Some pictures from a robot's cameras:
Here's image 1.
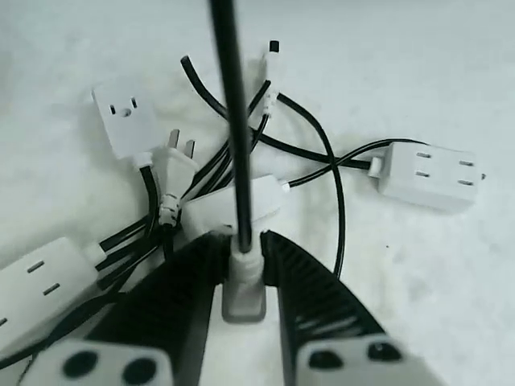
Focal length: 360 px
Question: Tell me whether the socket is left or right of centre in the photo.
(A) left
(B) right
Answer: A

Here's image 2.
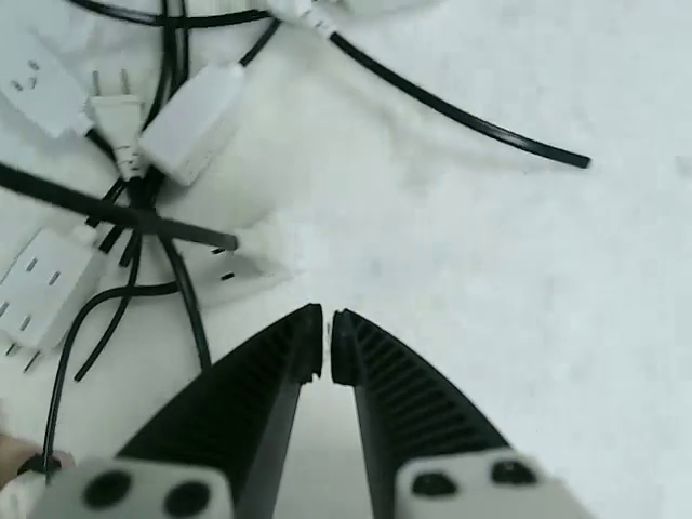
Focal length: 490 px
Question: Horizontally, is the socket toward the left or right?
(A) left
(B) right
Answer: A

